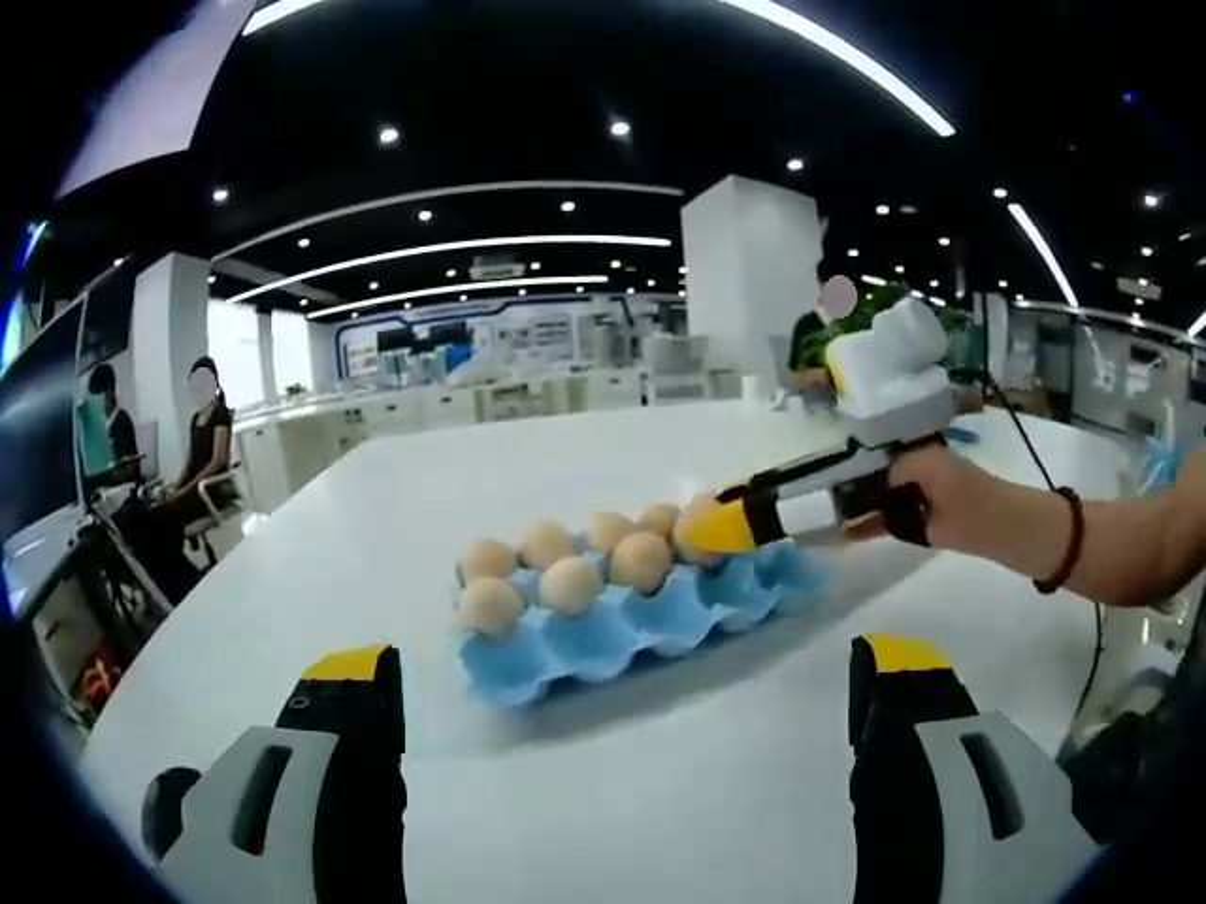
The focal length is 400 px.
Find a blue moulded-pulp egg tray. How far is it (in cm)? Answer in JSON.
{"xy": [554, 648], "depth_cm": 19.7}
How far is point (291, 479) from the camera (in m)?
2.325
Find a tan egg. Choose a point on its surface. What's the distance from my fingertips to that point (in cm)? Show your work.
Where the fingertips would meet: at (610, 614), depth ≈ 12.4 cm
Tan egg: at (571, 582), depth ≈ 22.8 cm
Forward = object depth − fingertip depth = 22.8 − 12.4 = 10.4 cm
Right of the fingertips ≈ -2.5 cm
Down from the fingertips ≈ 2.2 cm
Total distance = √(forward² + right² + down²) = √(10.4² + (-2.5)² + 2.2²) = 10.9 cm
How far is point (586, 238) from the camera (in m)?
4.977
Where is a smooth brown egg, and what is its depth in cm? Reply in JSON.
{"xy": [492, 603], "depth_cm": 21.1}
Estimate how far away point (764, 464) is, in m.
0.597
